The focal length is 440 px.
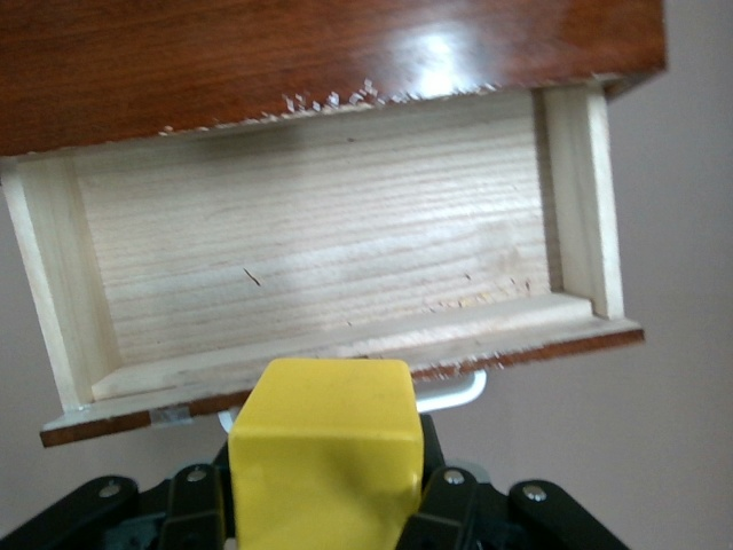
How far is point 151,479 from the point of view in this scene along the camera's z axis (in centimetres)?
41.9

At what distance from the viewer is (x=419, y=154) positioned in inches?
11.28

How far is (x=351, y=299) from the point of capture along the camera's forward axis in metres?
0.294

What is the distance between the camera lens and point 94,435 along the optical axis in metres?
0.228

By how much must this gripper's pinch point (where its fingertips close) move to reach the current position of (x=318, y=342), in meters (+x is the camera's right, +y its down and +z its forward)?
(-0.021, -0.019, 0.112)

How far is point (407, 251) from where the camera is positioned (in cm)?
29.3

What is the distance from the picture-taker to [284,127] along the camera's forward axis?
280 millimetres

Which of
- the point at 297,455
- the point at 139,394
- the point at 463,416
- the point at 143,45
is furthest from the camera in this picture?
the point at 463,416

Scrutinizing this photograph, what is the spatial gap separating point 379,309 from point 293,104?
14.6 centimetres

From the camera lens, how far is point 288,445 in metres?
0.111

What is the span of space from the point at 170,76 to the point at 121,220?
0.409ft

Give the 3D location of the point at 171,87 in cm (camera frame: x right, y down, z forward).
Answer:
(-8.7, -8.3, 19.2)

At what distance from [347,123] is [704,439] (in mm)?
469

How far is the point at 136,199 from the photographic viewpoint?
280 millimetres

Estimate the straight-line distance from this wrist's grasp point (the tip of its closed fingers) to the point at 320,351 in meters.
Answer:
0.100

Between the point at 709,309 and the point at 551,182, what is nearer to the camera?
the point at 551,182

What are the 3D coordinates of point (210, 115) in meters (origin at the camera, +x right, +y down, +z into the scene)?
(-0.070, -0.071, 0.194)

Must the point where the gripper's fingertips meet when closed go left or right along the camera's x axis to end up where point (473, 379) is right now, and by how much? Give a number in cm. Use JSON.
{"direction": "right", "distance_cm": 7.7}

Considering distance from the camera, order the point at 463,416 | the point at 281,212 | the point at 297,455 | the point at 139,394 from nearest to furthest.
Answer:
the point at 297,455
the point at 139,394
the point at 281,212
the point at 463,416

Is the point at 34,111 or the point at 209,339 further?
the point at 209,339

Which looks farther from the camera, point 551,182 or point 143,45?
point 551,182

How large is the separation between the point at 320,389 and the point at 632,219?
1.333 ft

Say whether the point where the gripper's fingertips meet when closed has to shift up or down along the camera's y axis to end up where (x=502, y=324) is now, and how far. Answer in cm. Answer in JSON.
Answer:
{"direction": "up", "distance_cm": 3.2}

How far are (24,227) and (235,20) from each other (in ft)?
0.507

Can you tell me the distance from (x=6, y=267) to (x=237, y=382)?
0.306m

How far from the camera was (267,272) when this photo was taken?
28.9cm

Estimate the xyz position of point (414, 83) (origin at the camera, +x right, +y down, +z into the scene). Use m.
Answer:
(0.020, -0.087, 0.198)
